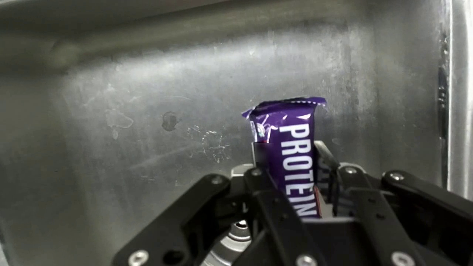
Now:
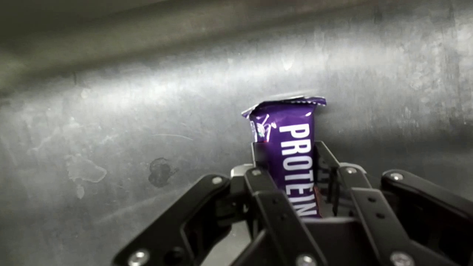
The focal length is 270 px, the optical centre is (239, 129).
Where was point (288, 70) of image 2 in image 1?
[251, 55]
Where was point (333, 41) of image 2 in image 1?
[279, 37]
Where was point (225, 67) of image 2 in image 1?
[212, 52]
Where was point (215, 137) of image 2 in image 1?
[206, 98]
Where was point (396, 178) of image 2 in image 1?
on the gripper
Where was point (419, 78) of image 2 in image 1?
[330, 61]
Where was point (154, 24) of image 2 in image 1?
[166, 23]
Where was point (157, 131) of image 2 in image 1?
[168, 94]
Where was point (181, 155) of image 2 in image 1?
[184, 109]
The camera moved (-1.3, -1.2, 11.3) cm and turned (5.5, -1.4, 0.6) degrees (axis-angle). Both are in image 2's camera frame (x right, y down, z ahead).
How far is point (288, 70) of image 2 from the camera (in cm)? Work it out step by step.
Same point in image 1: (251, 55)
Lens distortion: small
With the camera's turn undone = (251, 55) rotated by (-5.5, 1.4, -0.6) degrees = (257, 82)
Parallax in x = 257 - 288 = -31 px
Pixels from centre = 257 - 239 = 18 px
Depth = (focal length × move right - pixels from centre × move ahead) / parallax = (270 × (-1.3) - 18 × 11.3) / (-31) = (-351 - 203.4) / (-31) = -554.4 / (-31) = 17.9 cm
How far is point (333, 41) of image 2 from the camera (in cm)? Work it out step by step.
Same point in image 1: (279, 37)
Lens distortion: small
With the camera's turn undone = (279, 37) rotated by (-5.5, 1.4, -0.6) degrees = (284, 64)
Parallax in x = 284 - 333 = -49 px
Pixels from centre = 284 - 239 = 45 px
Depth = (focal length × move right - pixels from centre × move ahead) / parallax = (270 × (-1.3) - 45 × 11.3) / (-49) = (-351 - 508.5) / (-49) = -859.5 / (-49) = 17.5 cm
